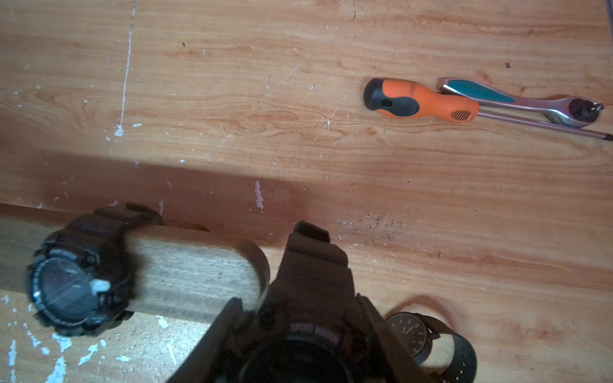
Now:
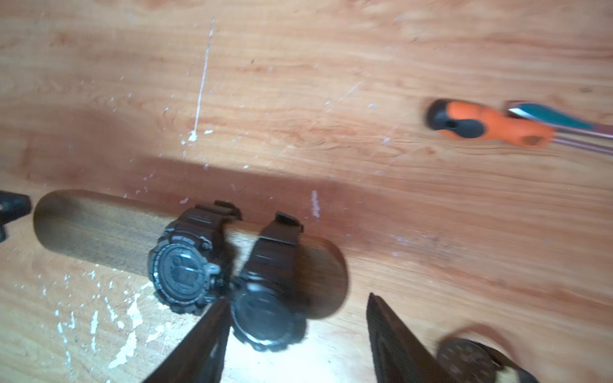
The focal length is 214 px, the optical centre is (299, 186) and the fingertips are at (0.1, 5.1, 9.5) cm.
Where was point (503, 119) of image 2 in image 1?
[433, 96]
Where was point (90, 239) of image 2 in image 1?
out of view
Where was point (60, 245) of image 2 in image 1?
out of view
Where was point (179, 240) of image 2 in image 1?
[58, 254]
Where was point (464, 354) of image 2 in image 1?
[405, 327]
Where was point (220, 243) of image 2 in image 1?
[117, 253]
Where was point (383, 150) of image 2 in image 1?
[326, 133]
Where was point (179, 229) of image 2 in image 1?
[62, 241]
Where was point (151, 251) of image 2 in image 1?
[28, 268]
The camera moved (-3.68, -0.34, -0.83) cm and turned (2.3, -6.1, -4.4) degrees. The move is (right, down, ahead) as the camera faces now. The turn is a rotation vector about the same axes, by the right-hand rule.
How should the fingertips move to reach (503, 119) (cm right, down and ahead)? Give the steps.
Same point in image 1: (433, 96)
Lens distortion: small
Without the rotation = (433, 96) rotated by (-2.3, 6.1, 4.4) degrees = (471, 111)
Shift in x = 471 - 503 = -32 px
Pixels from centre = 471 - 299 = 172 px
Depth = (focal length * move right - pixels from centre * move ahead) / shift = (214 * (-3.68) - 172 * (-0.83)) / (-32) = (-787.52 - (-142.76)) / (-32) = -644.76 / (-32) = 20.1 cm
Right of the camera ~ 19.2 cm
Down from the camera ~ -5.9 cm
Offset = (right, down, depth) - fingertips = (19.2, -5.9, 20.1) - (0.1, 5.1, 9.5) = (19.1, -11.0, 10.6) cm
If I closed now, would that point be between the fingertips? no
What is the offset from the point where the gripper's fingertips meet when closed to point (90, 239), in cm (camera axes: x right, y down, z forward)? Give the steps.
Same point in image 1: out of view, so can't triangulate
Estimated depth ~ 16.7 cm
Right of the camera ~ -16.3 cm
Down from the camera ~ 3.8 cm
Offset = (right, down, depth) - fingertips = (-16.3, 3.8, 16.7) - (0.1, 5.1, 9.5) = (-16.4, -1.3, 7.2) cm
If I closed now, would that point be between the fingertips? no
